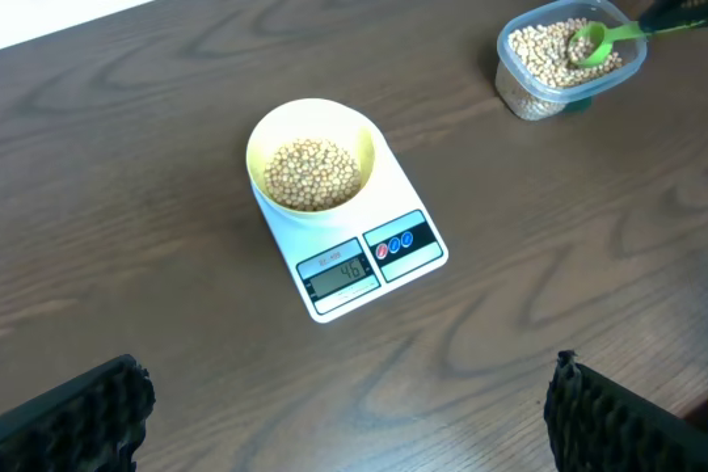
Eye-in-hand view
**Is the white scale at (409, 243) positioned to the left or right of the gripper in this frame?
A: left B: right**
B

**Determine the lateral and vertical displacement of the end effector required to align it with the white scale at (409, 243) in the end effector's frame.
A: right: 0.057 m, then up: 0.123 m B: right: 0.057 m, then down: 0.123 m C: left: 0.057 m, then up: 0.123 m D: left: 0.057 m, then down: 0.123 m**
B

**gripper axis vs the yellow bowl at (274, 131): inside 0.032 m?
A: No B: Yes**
A

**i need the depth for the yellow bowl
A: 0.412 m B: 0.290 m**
A

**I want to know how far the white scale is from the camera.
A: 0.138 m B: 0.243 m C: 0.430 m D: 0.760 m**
C

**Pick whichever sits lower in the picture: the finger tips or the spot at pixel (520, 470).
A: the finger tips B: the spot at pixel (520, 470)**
B

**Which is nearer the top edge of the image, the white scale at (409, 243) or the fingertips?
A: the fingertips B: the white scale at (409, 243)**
B

